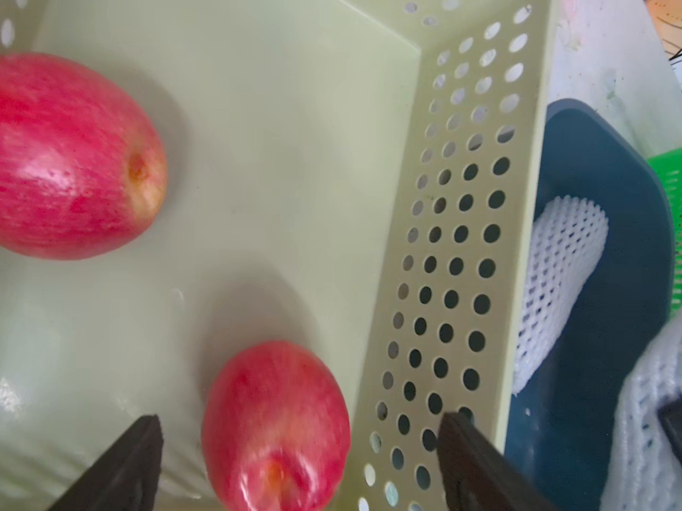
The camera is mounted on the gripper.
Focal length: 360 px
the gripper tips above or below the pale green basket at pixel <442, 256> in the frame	below
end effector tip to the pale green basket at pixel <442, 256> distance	116 millimetres
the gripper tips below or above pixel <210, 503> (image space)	above
